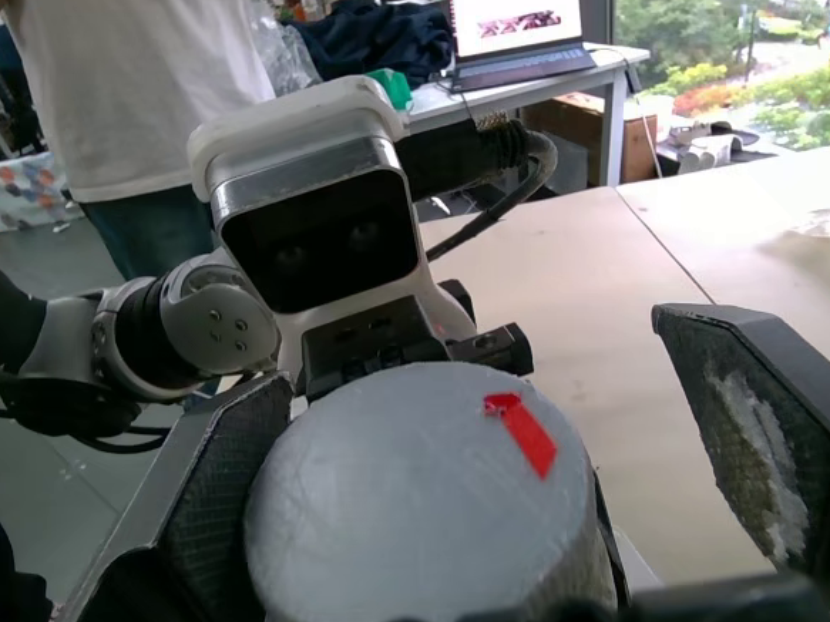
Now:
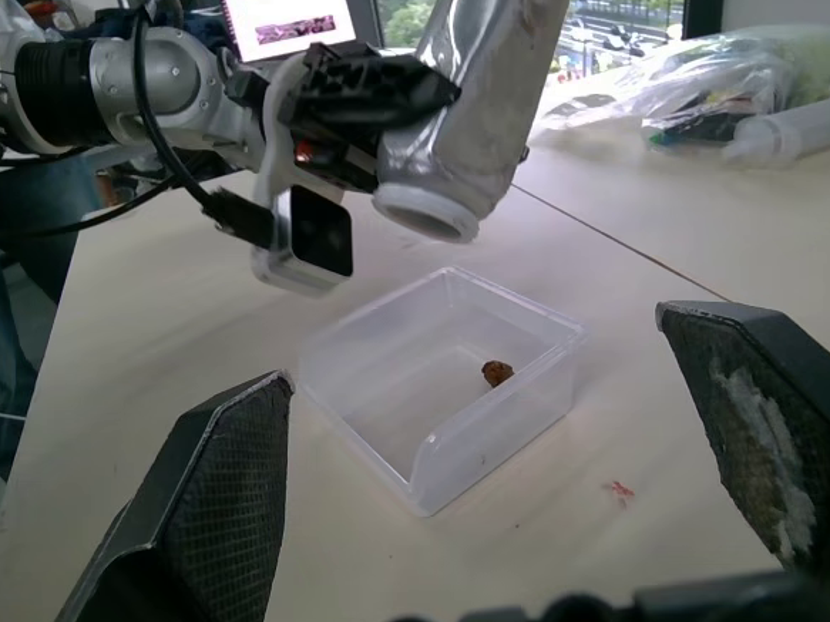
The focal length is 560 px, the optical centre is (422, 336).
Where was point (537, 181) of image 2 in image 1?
hidden
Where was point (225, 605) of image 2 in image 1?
on the gripper
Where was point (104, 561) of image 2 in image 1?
on the gripper
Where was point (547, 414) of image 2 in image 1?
out of view
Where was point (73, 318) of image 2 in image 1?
hidden
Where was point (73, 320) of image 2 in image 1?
hidden
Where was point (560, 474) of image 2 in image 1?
out of view
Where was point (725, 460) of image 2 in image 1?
on the gripper
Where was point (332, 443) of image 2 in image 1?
out of view
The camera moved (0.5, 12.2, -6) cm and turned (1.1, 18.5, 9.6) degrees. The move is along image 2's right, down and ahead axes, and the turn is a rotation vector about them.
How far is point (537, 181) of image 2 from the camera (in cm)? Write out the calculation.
Match in image 1: hidden, so can't triangulate
Estimated depth ≈ 53.0 cm
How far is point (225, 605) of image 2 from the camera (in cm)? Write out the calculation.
Match in image 1: it moves with the camera, so can't triangulate
Estimated depth ≈ 6.7 cm
